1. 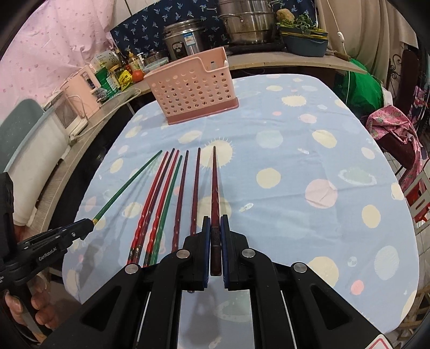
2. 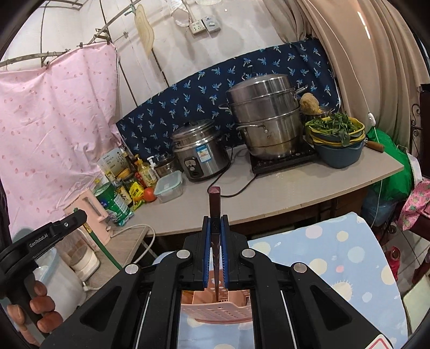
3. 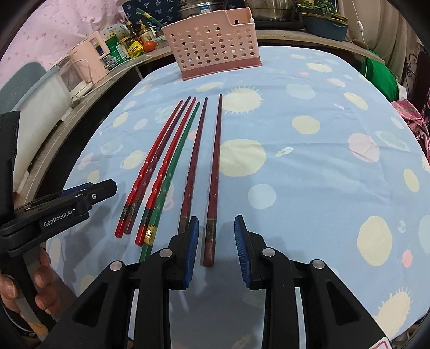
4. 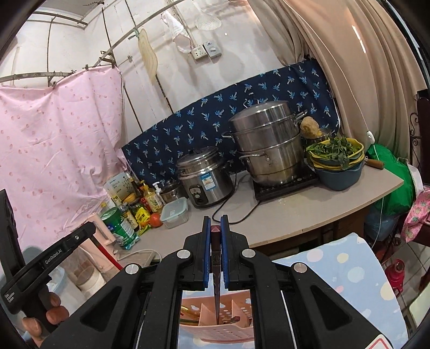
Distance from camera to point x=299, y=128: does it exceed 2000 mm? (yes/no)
No
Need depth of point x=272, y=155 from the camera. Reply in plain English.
Roughly 582 mm from the viewpoint.
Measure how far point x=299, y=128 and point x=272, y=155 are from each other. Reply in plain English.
Around 238 mm, point to point.
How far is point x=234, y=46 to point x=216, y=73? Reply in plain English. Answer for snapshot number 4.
Approximately 243 mm.
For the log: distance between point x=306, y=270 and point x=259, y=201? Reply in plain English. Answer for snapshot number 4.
Estimated: 652 mm.
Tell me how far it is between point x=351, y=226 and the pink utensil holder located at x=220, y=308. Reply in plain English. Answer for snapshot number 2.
They're about 379 mm apart.
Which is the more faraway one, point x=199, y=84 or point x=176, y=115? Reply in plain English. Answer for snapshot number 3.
I think point x=199, y=84.
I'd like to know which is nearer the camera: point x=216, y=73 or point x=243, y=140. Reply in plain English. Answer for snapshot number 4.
Looks like point x=243, y=140.
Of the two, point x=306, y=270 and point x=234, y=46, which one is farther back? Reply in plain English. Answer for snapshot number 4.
Point x=234, y=46 is deeper.
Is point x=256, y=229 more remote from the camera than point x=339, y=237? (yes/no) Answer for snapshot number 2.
Yes
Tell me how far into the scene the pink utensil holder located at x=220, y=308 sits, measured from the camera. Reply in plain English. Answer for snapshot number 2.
Roughly 204 mm from the viewpoint.
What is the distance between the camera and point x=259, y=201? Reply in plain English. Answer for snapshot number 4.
Roughly 695 mm.
